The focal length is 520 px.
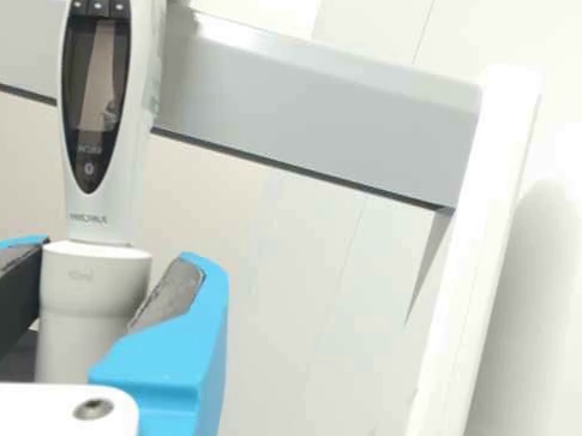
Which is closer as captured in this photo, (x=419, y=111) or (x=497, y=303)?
(x=419, y=111)

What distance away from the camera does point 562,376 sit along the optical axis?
0.713ft

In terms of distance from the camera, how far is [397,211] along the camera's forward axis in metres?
0.307

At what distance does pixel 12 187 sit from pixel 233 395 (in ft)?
2.507

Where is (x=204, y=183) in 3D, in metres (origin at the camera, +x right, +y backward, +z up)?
(-0.161, -0.962, 0.065)

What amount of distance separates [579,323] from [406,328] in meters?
0.068

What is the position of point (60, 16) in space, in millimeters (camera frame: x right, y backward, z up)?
(-89, -199, 78)

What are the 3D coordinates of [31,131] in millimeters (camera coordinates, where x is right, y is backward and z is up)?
(-490, -971, 164)

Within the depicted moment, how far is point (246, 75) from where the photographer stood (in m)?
0.201

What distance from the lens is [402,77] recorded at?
207 mm

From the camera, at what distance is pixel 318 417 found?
32.9 centimetres

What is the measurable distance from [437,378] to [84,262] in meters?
0.131

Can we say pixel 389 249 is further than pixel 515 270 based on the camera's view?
Yes

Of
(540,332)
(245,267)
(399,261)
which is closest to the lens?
(540,332)

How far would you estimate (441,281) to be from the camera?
0.198 m

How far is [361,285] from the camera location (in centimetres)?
32.1

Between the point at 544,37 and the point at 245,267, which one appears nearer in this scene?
the point at 544,37

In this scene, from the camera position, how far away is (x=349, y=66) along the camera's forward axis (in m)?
0.205

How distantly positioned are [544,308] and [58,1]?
0.233 meters

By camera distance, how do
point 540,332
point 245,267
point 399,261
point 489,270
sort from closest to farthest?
point 489,270, point 540,332, point 399,261, point 245,267

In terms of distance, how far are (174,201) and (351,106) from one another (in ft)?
2.660

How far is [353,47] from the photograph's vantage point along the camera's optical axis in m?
0.389

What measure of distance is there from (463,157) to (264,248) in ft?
0.859
